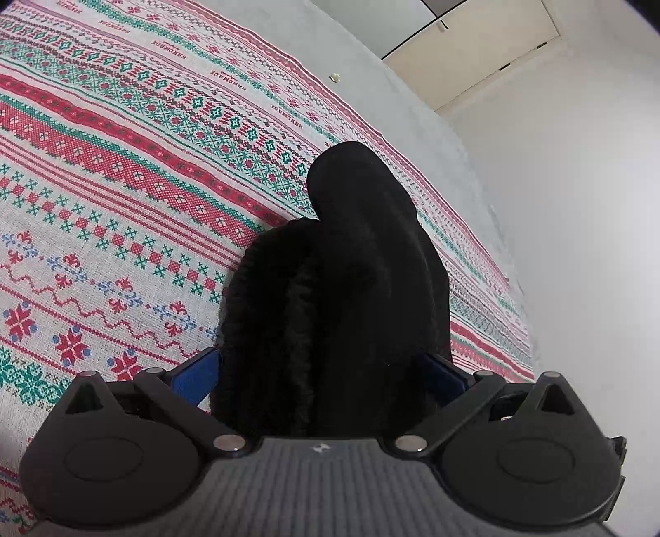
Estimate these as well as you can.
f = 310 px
Input: Depth estimate for the patterned blanket seen at [123, 186], please. Tell me briefly.
Output: Approximately 5.5 in.
Input: As seen in the photo, which lies farther from the camera: the spot at pixel [580, 290] or the spot at pixel [138, 129]? Tell me briefly.
Output: It's the spot at pixel [580, 290].
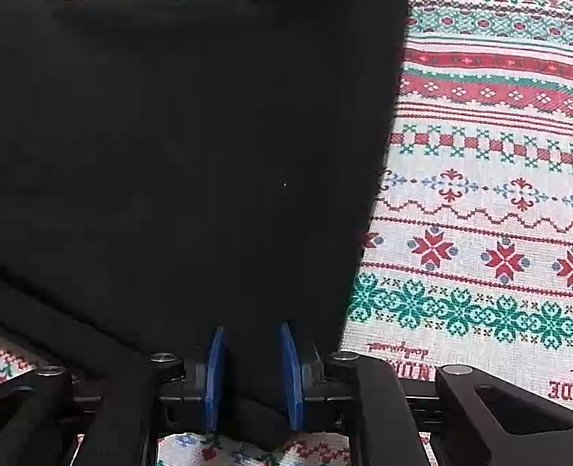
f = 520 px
Input: Depth estimate for the spot at pixel [147, 432], please. Tell me briefly.
Output: Approximately 2.8 in.
Input: As seen in the photo, which lies farther from the camera: the spot at pixel [217, 449] or the spot at pixel [362, 36]? Tell me briefly.
Output: It's the spot at pixel [362, 36].
